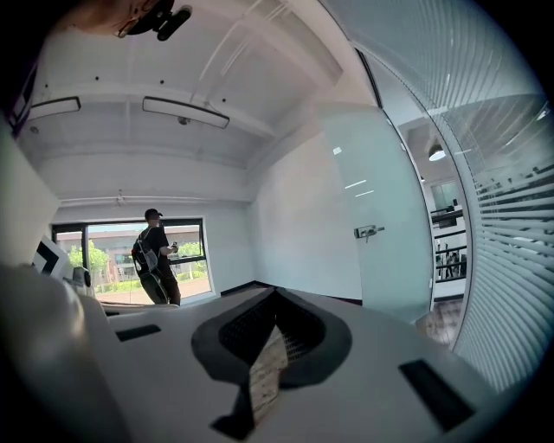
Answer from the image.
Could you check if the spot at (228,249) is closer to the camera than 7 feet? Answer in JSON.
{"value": false}

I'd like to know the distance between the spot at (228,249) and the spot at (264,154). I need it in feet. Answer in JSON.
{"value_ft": 7.6}

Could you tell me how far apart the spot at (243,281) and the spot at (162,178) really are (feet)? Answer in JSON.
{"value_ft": 9.3}

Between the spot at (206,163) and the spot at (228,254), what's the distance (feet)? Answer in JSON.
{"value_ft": 7.1}

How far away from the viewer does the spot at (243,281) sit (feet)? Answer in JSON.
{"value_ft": 9.5}

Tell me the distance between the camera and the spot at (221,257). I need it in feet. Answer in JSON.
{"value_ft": 8.9}

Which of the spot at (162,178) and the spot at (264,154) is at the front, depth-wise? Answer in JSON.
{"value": "spot at (162,178)"}

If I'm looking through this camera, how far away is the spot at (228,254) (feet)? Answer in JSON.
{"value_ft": 9.2}

